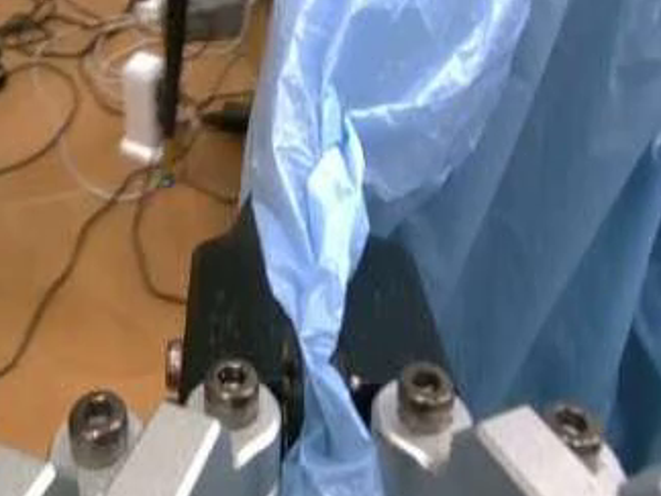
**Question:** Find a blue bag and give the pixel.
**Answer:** <606, 98>

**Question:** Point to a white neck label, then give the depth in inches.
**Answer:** I'd need a view that shows the white neck label, and this one doesn't.

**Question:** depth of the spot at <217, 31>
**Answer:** about 66.0 inches

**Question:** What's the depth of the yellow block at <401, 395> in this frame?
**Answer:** I can't find the yellow block in this picture.

